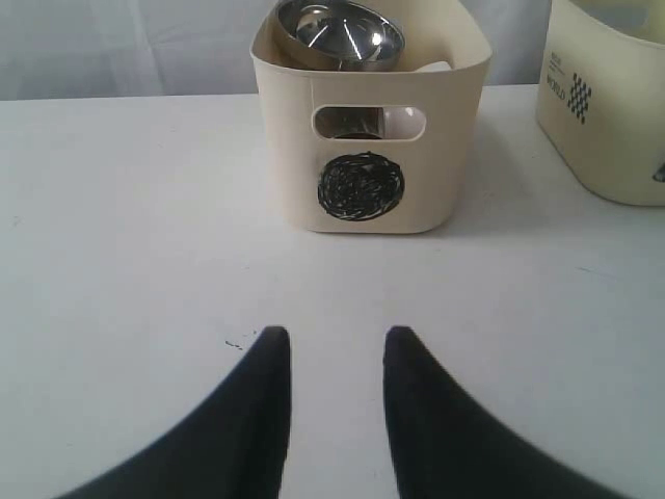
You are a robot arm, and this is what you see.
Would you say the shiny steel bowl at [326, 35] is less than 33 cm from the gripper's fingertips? no
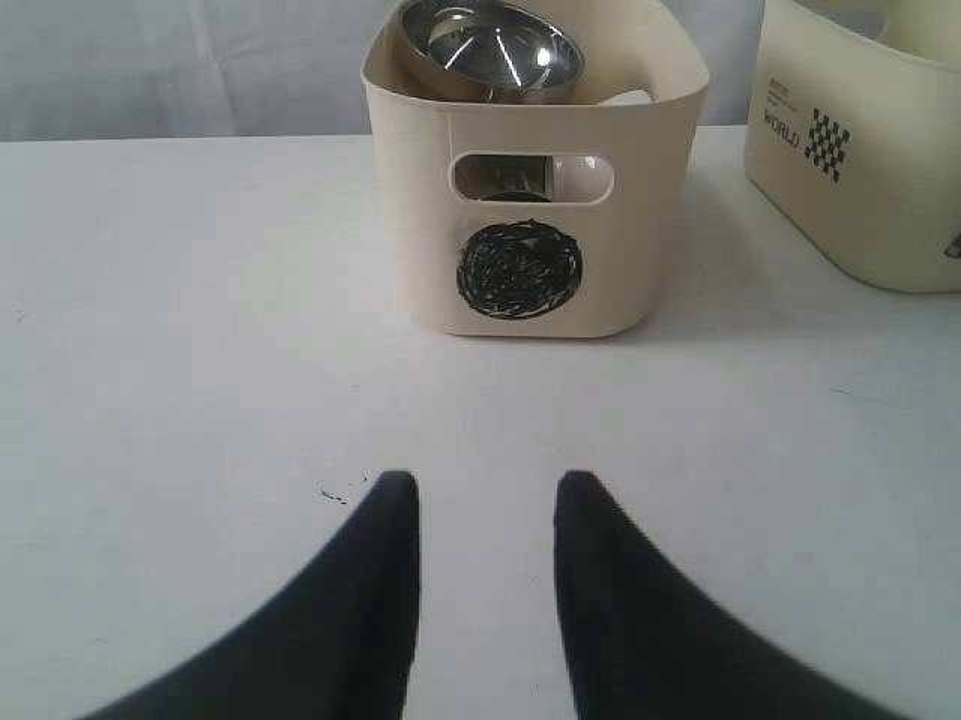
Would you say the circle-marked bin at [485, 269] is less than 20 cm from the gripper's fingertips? no
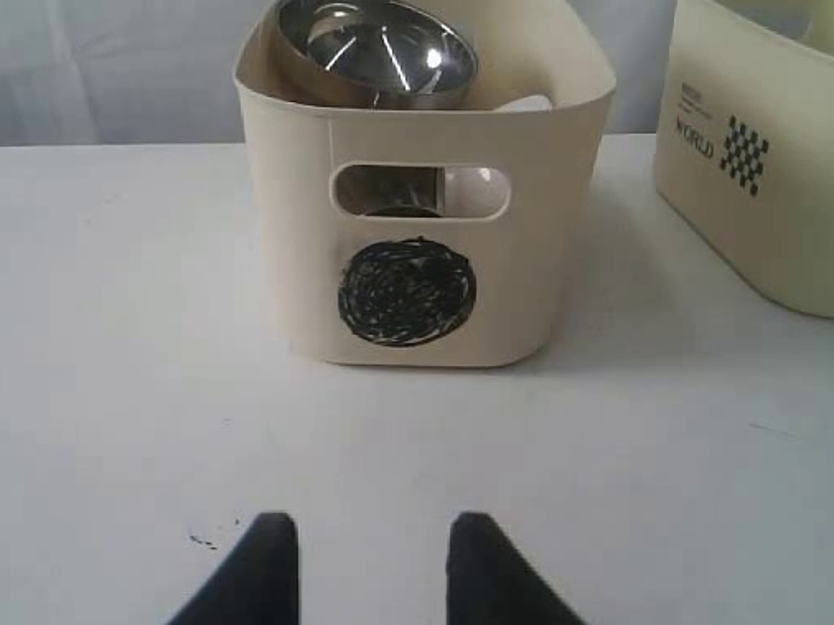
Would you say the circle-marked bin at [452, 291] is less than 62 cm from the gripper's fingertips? yes
